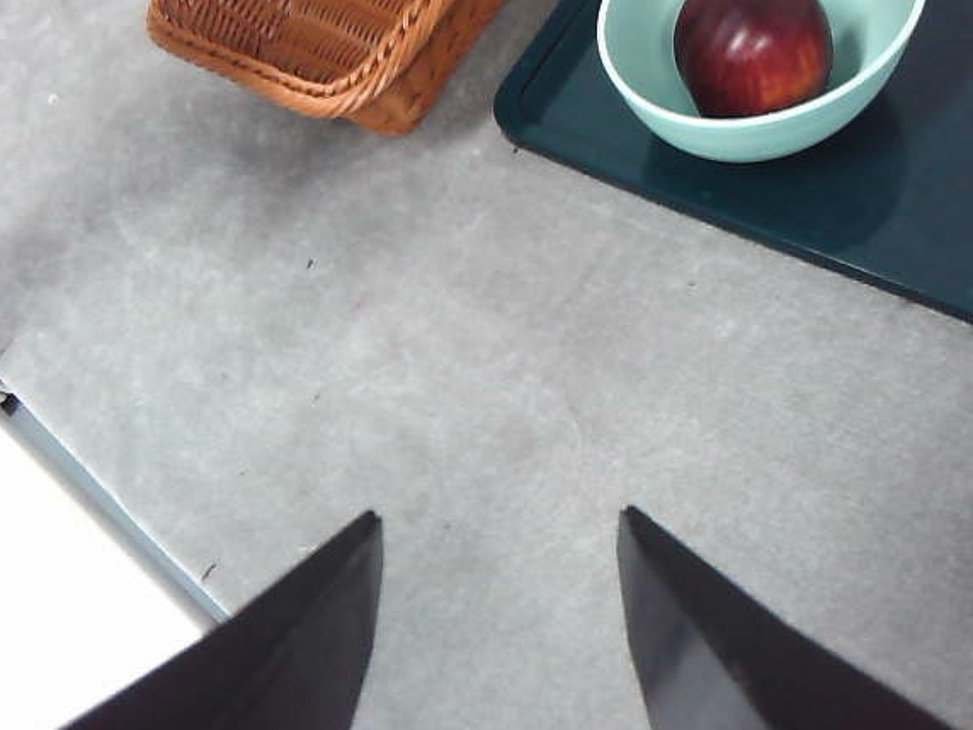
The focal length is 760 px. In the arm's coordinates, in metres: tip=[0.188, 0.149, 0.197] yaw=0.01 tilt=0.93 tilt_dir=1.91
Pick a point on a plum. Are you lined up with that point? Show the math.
Plum: pixel (754, 38)
Spot straight below the gripper: (693, 657)
Gap right in the image ≈ 0.057 m
Gap up in the image ≈ 0.205 m
Image right, in the arm's axes = (cos(yaw), sin(yaw)) = (cos(0.01), sin(0.01)) = (1.000, 0.010)
Image up, in the arm's axes = (-sin(yaw), cos(yaw)) = (-0.010, 1.000)
Move = gap right × image right + gap up × image up = 0.057 × (1.000, 0.010) + 0.205 × (-0.010, 1.000) = (0.055, 0.206) m
New position = tip + move = (0.188, 0.149) + (0.055, 0.206) = (0.243, 0.355) m
Length of the move = √(0.055² + 0.206²) = 0.213 m
Lined up (within 0.02 m)? 0.213 ≥ 0.02, so no
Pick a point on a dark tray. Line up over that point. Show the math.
Dark tray: pixel (892, 216)
Spot straight below the gripper: (693, 657)
Gap right in the image ≈ 0.095 m
Gap up in the image ≈ 0.154 m
Image right, in the arm's axes = (cos(yaw), sin(yaw)) = (cos(0.01), sin(0.01)) = (1.000, 0.010)
Image up, in the arm's axes = (-sin(yaw), cos(yaw)) = (-0.010, 1.000)
Move = gap right × image right + gap up × image up = 0.095 × (1.000, 0.010) + 0.154 × (-0.010, 1.000) = (0.093, 0.155) m
New position = tip + move = (0.188, 0.149) + (0.093, 0.155) = (0.281, 0.304) m
Length of the move = √(0.093² + 0.155²) = 0.181 m
Lined up before the move (within 0.02 m)? 0.181 ≥ 0.02, so no
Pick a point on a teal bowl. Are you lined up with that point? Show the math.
Teal bowl: pixel (654, 65)
Spot straight below the gripper: (693, 657)
Gap right in the image ≈ 0.016 m (measured parallel to the ground, though from here the point appears left of the landing spot)
Gap up in the image ≈ 0.237 m
Image right, in the arm's axes = (cos(yaw), sin(yaw)) = (cos(0.01), sin(0.01)) = (1.000, 0.010)
Image up, in the arm's axes = (-sin(yaw), cos(yaw)) = (-0.010, 1.000)
Move = gap right × image right + gap up × image up = 0.016 × (1.000, 0.010) + 0.237 × (-0.010, 1.000) = (0.014, 0.237) m
New position = tip + move = (0.188, 0.149) + (0.014, 0.237) = (0.202, 0.386) m
Length of the move = √(0.014² + 0.237²) = 0.237 m
Lined up (within 0.02 m)? 0.237 ≥ 0.02, so no
